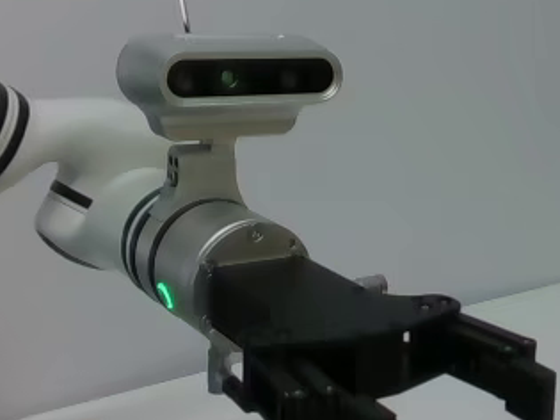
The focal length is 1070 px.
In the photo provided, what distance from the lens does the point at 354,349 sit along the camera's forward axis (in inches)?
14.52

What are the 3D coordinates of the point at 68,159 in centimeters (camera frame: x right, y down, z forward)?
(-10.9, -2.7, 57.7)

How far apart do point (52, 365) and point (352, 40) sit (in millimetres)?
358

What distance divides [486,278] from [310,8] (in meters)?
0.29

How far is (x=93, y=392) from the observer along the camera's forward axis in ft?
2.95

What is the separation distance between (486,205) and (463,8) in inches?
7.01

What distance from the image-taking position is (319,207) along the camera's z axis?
92.1 centimetres

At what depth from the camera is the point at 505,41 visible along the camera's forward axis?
3.082 feet

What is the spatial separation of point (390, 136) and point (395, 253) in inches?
4.08

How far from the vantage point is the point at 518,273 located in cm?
97.0

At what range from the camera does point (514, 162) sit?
0.95 m

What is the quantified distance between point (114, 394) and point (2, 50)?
0.928ft

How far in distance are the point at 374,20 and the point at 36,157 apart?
0.42 meters

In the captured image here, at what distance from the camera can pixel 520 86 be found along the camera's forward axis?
3.109ft

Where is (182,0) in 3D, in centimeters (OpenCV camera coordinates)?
(-7.9, -16.9, 87.5)

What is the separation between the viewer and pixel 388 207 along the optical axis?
0.94 metres

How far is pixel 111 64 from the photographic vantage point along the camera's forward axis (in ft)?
2.85

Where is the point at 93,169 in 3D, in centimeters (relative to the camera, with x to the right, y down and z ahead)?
(-9.6, -2.1, 57.4)
